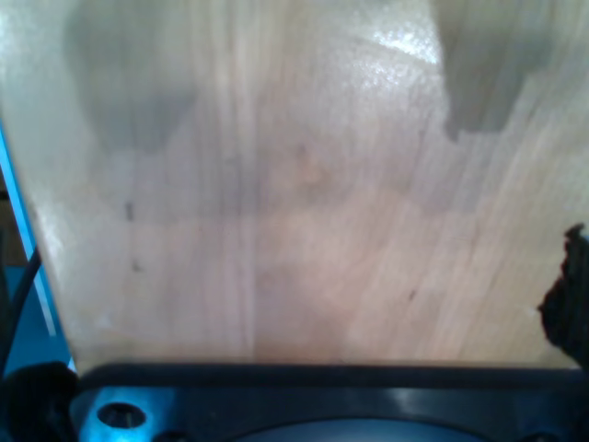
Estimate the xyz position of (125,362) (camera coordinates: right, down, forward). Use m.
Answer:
(-0.041, 0.033, 0.137)

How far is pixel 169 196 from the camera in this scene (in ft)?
0.348

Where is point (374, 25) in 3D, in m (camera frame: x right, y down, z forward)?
(0.013, -0.031, 0.087)

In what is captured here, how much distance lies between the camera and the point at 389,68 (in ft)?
0.300

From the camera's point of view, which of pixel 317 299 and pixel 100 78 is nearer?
pixel 100 78

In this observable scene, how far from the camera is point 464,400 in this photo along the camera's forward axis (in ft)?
0.457

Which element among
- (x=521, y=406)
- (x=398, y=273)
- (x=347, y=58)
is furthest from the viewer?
(x=521, y=406)

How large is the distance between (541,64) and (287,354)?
0.084m

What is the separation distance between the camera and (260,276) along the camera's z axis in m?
0.120

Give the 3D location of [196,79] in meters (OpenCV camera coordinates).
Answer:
(-0.016, -0.024, 0.092)

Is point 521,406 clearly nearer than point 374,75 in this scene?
No

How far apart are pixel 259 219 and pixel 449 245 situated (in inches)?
1.56

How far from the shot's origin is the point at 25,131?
0.317 feet

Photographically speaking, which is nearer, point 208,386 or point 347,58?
point 347,58

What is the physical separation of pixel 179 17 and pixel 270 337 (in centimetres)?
7.6

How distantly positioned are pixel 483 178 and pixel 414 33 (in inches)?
1.27

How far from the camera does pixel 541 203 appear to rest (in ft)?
0.362

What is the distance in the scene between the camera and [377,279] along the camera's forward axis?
0.400ft

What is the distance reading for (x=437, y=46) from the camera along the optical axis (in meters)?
0.090

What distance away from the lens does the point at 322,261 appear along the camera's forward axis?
0.118 metres

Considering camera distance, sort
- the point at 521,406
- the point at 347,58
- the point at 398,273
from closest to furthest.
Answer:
the point at 347,58, the point at 398,273, the point at 521,406

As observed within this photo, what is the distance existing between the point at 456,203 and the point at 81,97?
7.1 centimetres

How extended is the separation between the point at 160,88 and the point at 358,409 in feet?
0.299
